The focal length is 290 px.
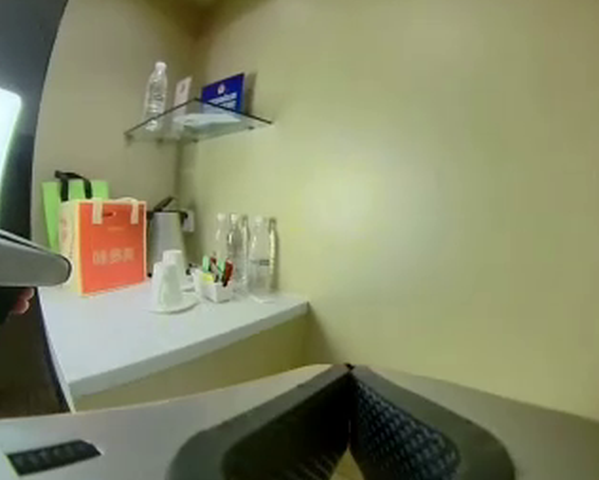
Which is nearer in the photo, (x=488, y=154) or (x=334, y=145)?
(x=488, y=154)

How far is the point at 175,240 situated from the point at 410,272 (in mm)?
783

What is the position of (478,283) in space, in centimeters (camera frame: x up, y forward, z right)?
(-9.2, 49.3, 34.8)

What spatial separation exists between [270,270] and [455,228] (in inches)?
20.91

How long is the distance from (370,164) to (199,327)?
520 mm

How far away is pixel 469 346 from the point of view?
51.3 cm

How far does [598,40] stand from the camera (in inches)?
10.97

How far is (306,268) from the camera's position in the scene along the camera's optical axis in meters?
0.777

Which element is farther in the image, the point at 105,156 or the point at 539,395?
the point at 105,156

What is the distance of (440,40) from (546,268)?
524mm

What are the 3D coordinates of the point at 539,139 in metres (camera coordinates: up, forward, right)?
(0.181, 0.390, 0.433)

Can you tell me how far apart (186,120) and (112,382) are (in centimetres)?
72.4

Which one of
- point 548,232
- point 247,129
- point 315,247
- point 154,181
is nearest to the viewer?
point 548,232

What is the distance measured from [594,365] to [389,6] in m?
0.918

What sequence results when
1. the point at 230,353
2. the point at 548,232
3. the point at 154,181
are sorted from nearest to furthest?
the point at 548,232 < the point at 230,353 < the point at 154,181

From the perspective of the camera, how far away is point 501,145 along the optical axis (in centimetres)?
43.8

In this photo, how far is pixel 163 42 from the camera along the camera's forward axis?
1.025 m

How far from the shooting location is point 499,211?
455mm

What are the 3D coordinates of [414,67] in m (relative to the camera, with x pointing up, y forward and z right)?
(0.383, 0.532, 0.243)

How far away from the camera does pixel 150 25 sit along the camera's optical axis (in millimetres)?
968

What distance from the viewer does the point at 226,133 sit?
967 mm

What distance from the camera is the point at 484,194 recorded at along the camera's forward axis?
471 millimetres

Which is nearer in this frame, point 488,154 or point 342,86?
point 488,154
